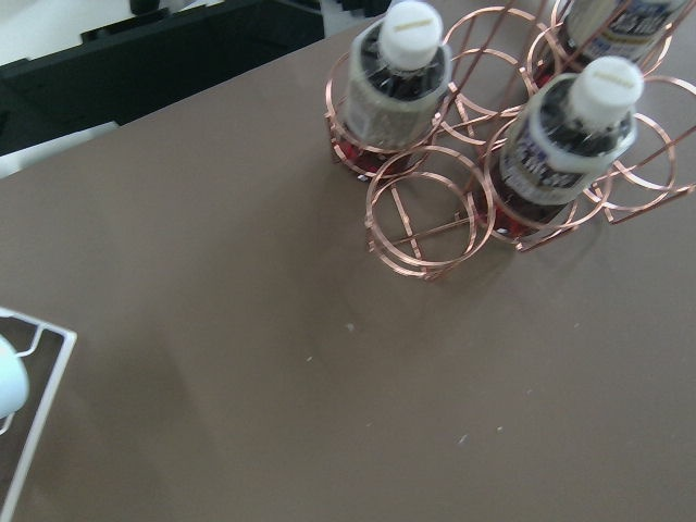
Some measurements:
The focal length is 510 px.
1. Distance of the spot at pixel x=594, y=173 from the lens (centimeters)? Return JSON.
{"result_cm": 32.7}
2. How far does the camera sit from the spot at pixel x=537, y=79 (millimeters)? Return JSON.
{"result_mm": 478}
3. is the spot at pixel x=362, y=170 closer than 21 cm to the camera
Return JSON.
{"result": false}
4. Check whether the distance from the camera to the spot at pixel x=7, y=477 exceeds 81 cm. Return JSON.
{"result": false}
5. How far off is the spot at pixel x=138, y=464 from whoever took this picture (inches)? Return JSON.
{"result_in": 16.7}
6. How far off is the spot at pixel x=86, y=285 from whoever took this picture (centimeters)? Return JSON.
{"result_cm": 44.5}
